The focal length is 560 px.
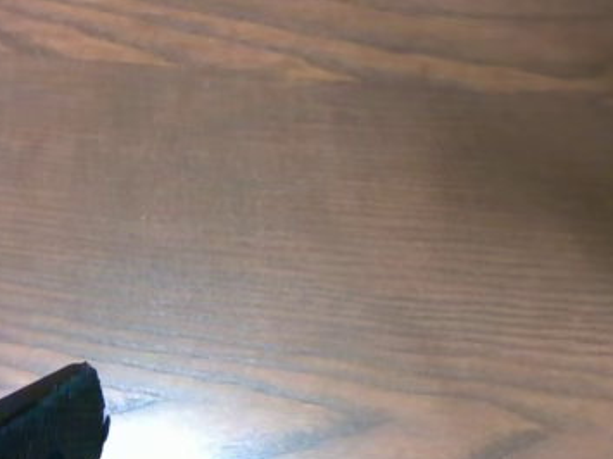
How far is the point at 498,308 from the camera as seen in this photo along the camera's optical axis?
0.938 ft

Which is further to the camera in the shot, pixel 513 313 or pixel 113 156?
pixel 113 156

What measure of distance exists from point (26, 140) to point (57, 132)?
0.017 metres

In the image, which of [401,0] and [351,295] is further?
[401,0]

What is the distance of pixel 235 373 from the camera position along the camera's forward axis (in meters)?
0.292

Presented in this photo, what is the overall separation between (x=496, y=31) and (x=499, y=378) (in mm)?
195

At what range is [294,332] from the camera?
0.293 meters

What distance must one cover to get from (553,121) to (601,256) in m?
0.079

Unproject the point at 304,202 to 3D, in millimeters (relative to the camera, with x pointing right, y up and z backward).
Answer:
(0, 15, -305)

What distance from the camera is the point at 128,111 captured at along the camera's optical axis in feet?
1.060

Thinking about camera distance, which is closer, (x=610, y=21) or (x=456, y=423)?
(x=456, y=423)

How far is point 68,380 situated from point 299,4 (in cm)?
28.3

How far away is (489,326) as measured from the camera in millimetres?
285

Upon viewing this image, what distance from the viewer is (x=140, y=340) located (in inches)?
11.80

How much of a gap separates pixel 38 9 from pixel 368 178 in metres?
0.217

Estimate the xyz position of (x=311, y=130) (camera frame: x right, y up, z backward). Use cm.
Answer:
(0.4, 5.5, -31.2)

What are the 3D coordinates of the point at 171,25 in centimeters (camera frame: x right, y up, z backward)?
(-7.7, 11.9, -33.0)

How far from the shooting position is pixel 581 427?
0.272 m

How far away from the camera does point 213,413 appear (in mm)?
290

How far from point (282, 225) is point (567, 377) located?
16.8 centimetres

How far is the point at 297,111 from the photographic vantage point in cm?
31.5
